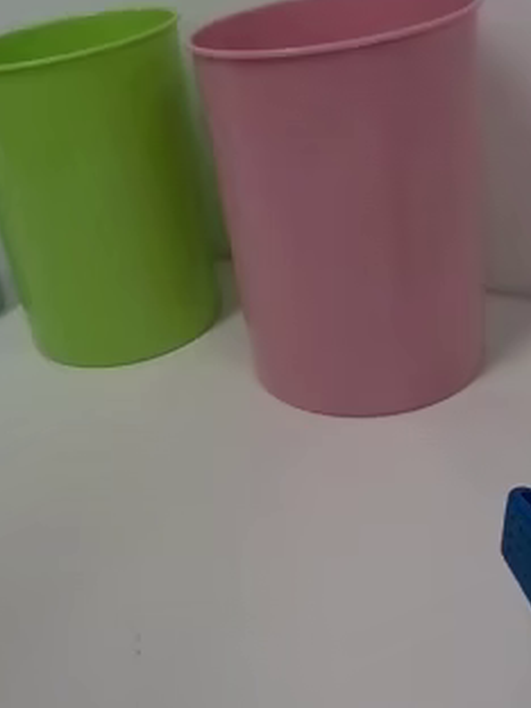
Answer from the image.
Quick one: depth of pixel (371, 57), in cm? Leave out the unit.

42.9

What's the range from the camera to pixel (509, 416), in cm? Leave out the unit.

52.8

Could you estimate how much farther pixel (518, 316) is from the camera than pixel (239, 191), in cm? Leave out the unit.

12.2

Find the distance between pixel (169, 144) and the camera. Answer in cm. Leave out the unit.

58.2

How far away does pixel (291, 103) sit from the point where this was shot, in cm? Leave out the unit.

44.7

Could you estimate how far pixel (445, 284) is from the camera, in cm? Leave out the unit.

51.7

how far is pixel (169, 144) from pixel (509, 416) in real life
Answer in cm. Leave out the unit.

27.1

